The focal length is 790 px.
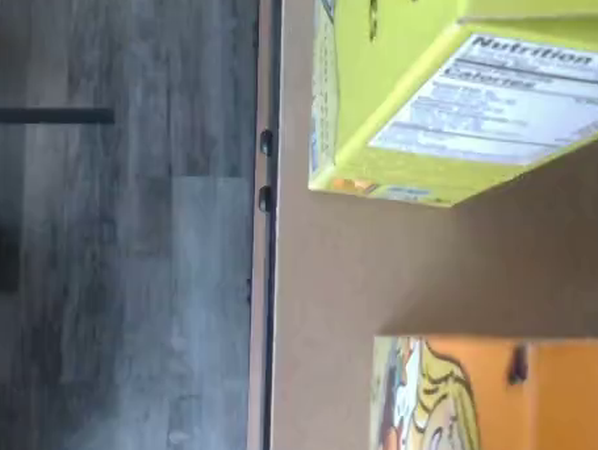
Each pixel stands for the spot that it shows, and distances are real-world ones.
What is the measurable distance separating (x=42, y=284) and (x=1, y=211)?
0.326 feet

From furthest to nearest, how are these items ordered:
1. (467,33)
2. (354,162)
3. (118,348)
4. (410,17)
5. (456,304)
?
(118,348)
(456,304)
(354,162)
(410,17)
(467,33)

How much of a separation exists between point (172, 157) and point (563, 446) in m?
0.904

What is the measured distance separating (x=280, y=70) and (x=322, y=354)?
0.097 metres

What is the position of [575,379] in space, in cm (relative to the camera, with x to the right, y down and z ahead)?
(3.9, 2.2, 10.8)

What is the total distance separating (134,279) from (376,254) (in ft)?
2.421

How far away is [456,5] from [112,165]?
0.898 meters

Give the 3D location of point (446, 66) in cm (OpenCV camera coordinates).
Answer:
(2.4, -2.6, 13.1)

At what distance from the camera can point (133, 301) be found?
3.137 ft

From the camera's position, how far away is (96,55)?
995mm

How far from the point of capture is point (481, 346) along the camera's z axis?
13.4 centimetres

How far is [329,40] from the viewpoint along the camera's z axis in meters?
0.223

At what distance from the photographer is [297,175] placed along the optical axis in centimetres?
26.0

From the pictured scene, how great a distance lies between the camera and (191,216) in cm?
97.6

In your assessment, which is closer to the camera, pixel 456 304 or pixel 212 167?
pixel 456 304

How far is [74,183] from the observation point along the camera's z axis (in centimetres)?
97.1

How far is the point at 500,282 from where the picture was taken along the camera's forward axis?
26.1 centimetres

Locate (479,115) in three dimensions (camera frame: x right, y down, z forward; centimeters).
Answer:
(3.6, -2.2, 15.5)

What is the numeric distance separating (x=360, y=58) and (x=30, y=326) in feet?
2.773

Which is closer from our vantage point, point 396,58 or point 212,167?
point 396,58

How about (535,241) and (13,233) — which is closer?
(535,241)

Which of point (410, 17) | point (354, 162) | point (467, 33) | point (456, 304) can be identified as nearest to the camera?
point (467, 33)

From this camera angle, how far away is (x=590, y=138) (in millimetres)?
165
